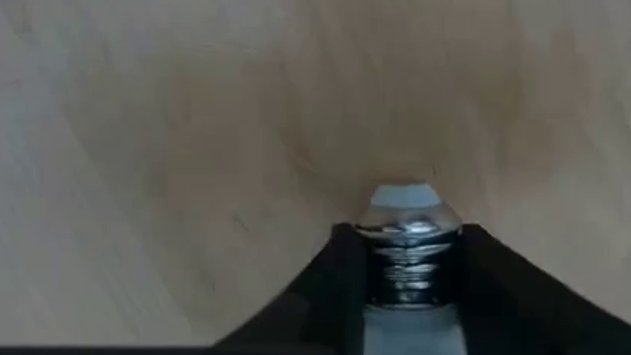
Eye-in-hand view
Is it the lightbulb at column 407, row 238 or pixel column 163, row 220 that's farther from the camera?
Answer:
Pixel column 163, row 220.
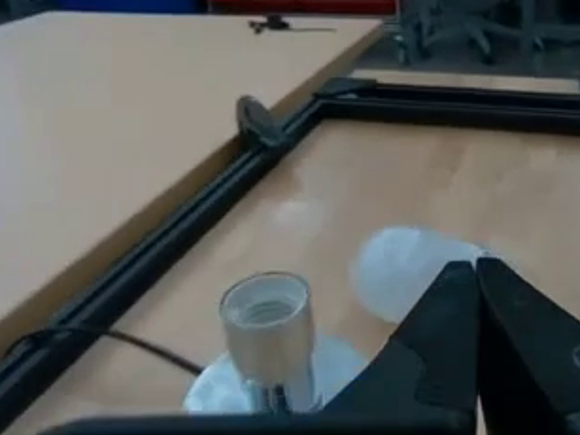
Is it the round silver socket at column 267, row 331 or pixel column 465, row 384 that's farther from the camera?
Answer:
The round silver socket at column 267, row 331.
